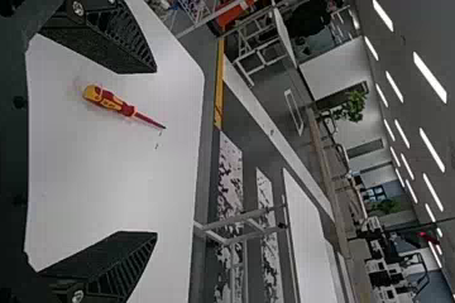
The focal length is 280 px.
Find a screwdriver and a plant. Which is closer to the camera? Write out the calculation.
Screwdriver: pixel (96, 95), depth ≈ 46.7 cm
Plant: pixel (349, 110), depth ≈ 873.9 cm
Compare the depths: 46.7 < 873.9
Closer: screwdriver
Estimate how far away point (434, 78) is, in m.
4.80
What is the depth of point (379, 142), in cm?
971.6
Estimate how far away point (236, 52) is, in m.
3.86
